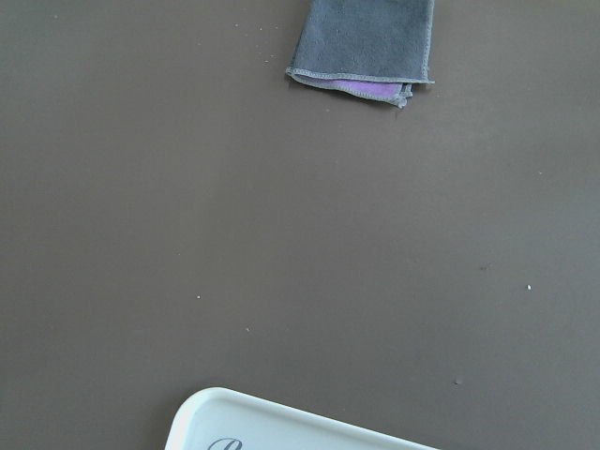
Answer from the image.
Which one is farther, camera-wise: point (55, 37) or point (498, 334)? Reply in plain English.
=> The more distant is point (55, 37).
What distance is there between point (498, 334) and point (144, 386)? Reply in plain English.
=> roughly 29.0 cm
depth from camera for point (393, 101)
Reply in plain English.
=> Depth: 40.4 cm.
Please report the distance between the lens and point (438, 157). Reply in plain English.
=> Its depth is about 39.0 cm.
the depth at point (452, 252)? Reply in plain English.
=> It's roughly 36.6 cm from the lens.
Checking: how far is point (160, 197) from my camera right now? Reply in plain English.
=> Close to 40.6 cm.
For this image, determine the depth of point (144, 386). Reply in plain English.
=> It's 35.9 cm away.
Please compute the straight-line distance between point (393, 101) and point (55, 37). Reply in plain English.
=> roughly 37.1 cm
